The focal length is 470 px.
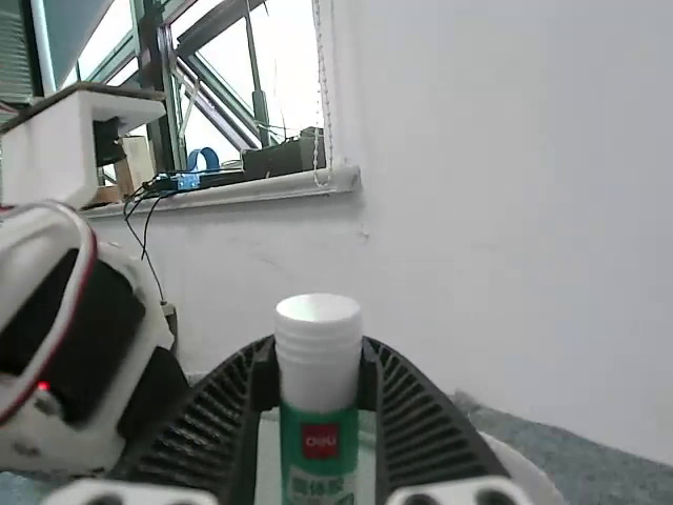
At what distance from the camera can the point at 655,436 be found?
1.229 ft

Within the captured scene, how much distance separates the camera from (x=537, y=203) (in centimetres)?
42.3

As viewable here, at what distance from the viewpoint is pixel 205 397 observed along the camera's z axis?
0.097 m

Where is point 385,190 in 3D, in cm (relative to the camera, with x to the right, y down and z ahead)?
(4.5, -7.4, 56.7)

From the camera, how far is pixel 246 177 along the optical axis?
0.811m

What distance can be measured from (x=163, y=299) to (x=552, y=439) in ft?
3.395

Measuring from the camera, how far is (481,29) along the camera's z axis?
44.5cm

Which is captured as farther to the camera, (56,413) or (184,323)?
(184,323)

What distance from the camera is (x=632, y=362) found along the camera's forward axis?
381 millimetres

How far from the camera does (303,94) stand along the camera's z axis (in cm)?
96.9

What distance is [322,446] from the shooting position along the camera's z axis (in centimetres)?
11.7

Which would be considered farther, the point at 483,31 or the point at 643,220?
the point at 483,31

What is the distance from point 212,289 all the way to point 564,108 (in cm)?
77.1

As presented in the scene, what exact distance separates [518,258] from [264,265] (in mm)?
475

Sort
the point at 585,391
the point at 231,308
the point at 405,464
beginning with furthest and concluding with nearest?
the point at 231,308, the point at 585,391, the point at 405,464

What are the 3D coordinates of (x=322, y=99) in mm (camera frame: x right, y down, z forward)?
(-34, -204, 631)

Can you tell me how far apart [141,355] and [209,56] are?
1.575m

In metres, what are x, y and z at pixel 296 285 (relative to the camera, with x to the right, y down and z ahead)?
(-0.081, 0.051, 0.741)

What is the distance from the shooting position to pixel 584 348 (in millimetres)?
409

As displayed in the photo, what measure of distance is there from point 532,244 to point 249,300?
0.562m

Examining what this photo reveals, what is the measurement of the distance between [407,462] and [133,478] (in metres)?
0.045

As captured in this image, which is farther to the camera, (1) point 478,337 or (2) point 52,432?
(1) point 478,337

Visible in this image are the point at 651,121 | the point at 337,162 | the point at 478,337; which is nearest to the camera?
the point at 651,121
